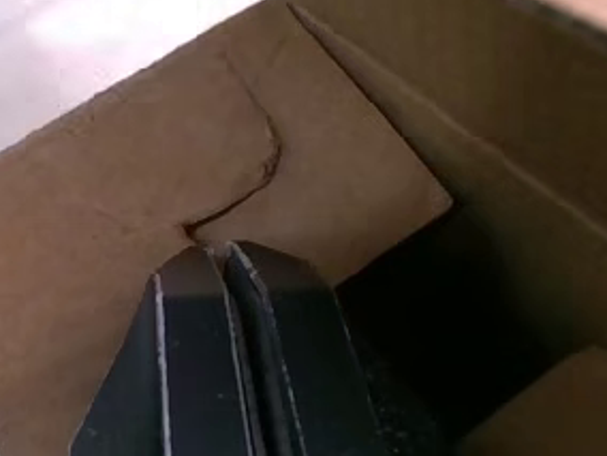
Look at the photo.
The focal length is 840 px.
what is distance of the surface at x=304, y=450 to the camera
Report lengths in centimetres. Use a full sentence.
The surface at x=304, y=450 sits 6.3 cm from the camera.
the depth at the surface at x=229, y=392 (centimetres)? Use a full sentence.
In camera coordinates, the surface at x=229, y=392 has a depth of 6.7 cm.
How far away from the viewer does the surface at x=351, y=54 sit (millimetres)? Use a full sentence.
The estimated depth of the surface at x=351, y=54 from the camera is 119 mm.
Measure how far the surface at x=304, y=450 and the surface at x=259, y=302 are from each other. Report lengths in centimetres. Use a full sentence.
The Euclidean distance from the surface at x=304, y=450 to the surface at x=259, y=302 measures 2.1 cm.
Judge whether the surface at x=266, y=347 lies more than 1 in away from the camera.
Yep
